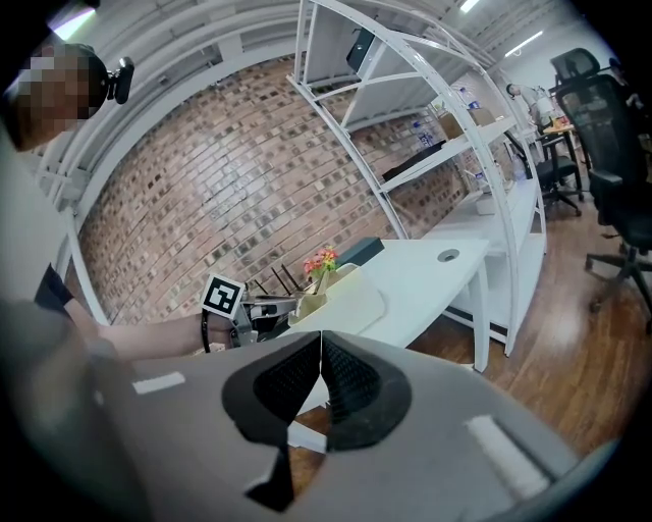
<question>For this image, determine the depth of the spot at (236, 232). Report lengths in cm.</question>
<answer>Approx. 73.0 cm</answer>
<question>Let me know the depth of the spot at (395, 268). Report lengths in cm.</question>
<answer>Approx. 49.8 cm</answer>
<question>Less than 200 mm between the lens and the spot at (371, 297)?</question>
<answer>No</answer>
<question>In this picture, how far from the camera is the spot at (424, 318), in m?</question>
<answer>Approx. 0.266 m</answer>
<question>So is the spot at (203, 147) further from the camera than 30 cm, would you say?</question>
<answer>Yes</answer>
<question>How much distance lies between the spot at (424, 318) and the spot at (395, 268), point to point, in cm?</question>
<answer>Approx. 25.1 cm</answer>
